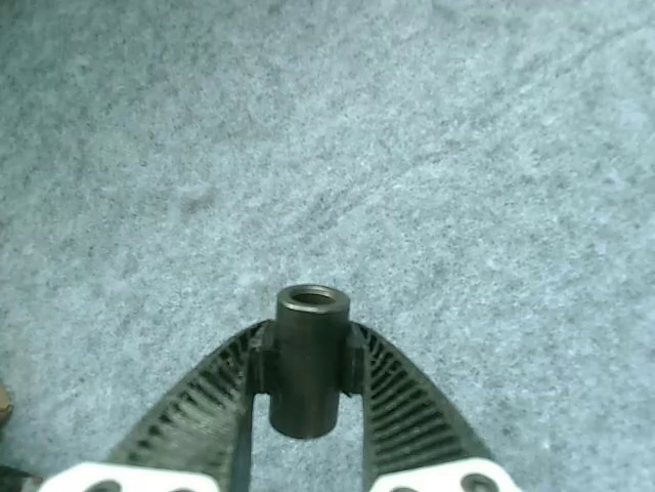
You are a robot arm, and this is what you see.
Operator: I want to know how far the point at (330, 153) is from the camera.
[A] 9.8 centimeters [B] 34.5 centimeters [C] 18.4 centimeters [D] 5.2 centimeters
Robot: [C] 18.4 centimeters
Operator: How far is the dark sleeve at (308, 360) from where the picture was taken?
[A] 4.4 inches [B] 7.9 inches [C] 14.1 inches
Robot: [A] 4.4 inches
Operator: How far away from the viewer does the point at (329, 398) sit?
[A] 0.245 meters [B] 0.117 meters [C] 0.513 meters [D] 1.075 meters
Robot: [B] 0.117 meters
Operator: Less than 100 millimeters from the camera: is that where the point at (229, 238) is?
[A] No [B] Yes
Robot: [A] No
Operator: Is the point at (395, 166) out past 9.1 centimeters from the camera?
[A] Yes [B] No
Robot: [A] Yes
